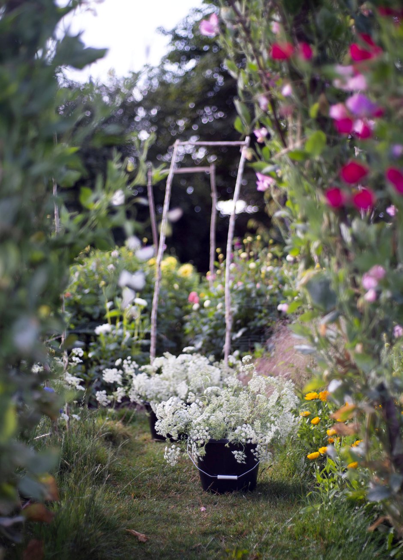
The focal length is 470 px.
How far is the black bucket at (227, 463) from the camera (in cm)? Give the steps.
Edge pixels: (197, 464), (258, 464)
Physical size ≈ 32.9 cm
Size in pixels = 258 − 197 = 61 px
Depth = focal length × physical size ÷ size in pixels = 470 × 32.9 ÷ 61 = 253.5 cm
